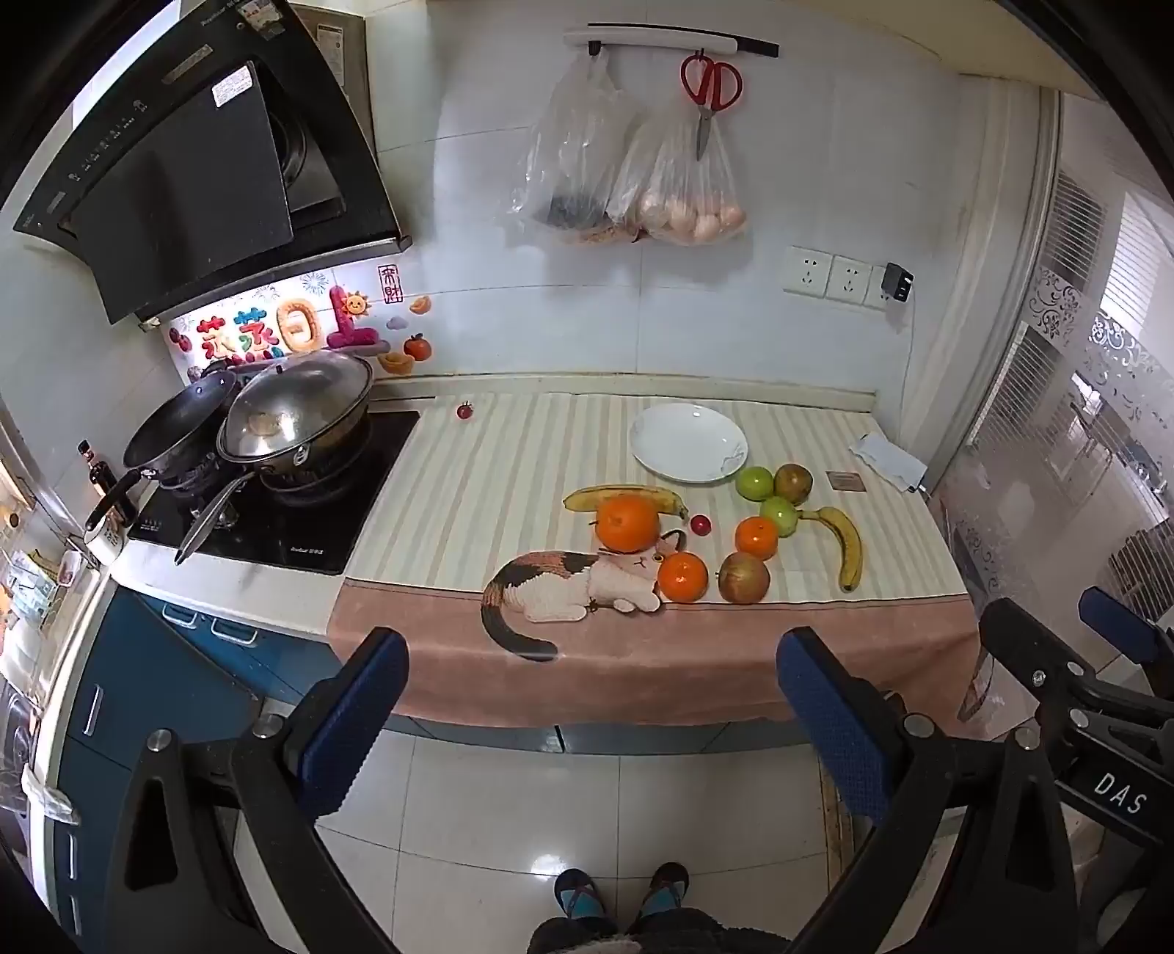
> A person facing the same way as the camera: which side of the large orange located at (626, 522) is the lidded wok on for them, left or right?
Left.
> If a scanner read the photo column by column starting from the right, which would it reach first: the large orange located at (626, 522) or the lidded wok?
The large orange.
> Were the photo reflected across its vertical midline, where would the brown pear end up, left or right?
Left.
